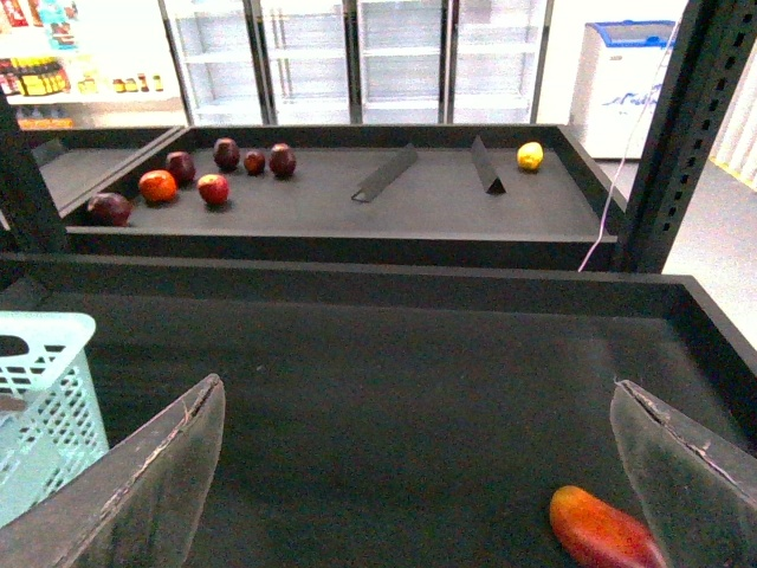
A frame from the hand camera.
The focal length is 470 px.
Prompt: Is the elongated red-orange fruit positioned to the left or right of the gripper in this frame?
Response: right

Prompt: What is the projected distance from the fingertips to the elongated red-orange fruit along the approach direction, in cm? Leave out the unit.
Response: 18.0

